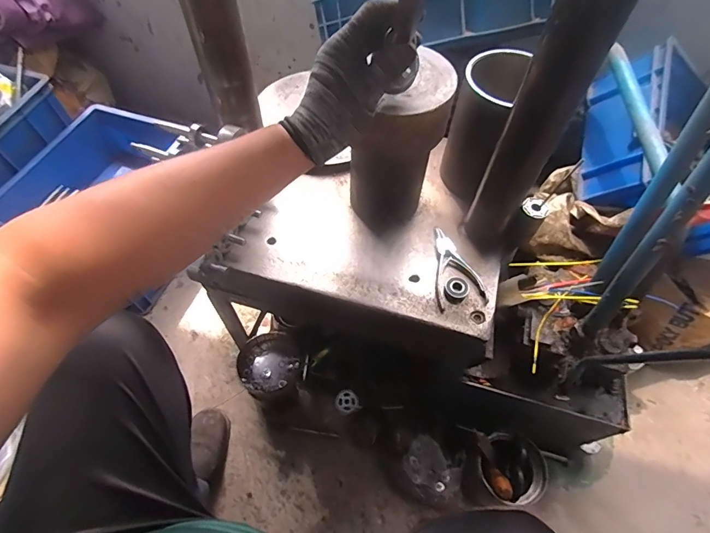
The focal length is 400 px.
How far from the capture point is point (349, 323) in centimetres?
98.9

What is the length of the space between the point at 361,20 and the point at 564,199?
1.829ft

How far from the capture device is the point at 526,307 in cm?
66.7

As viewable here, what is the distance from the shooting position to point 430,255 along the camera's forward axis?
0.61 meters

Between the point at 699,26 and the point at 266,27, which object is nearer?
the point at 699,26

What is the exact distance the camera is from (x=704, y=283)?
88.3 cm

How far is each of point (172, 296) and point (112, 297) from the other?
0.78m

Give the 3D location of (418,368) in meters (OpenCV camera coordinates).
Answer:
(0.146, 0.235, 0.922)

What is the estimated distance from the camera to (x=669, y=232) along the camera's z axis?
1.463 feet

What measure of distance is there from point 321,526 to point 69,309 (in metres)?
0.70

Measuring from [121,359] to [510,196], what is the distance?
1.746 ft

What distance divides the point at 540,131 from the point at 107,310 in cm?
46.3

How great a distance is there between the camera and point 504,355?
0.70 m

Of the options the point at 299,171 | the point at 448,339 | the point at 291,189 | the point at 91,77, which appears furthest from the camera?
the point at 91,77

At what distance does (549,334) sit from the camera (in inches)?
25.30

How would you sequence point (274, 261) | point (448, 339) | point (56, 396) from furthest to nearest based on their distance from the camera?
point (448, 339), point (274, 261), point (56, 396)

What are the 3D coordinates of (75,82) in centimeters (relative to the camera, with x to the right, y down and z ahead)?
(-82.4, -54.2, 118.2)

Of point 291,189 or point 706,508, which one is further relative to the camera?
point 706,508

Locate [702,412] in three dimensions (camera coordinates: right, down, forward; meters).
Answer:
(0.802, 0.336, 0.927)

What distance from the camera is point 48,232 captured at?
0.973 feet

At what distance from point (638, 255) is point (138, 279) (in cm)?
54.7

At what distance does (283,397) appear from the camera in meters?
0.88

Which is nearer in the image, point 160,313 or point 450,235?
point 450,235
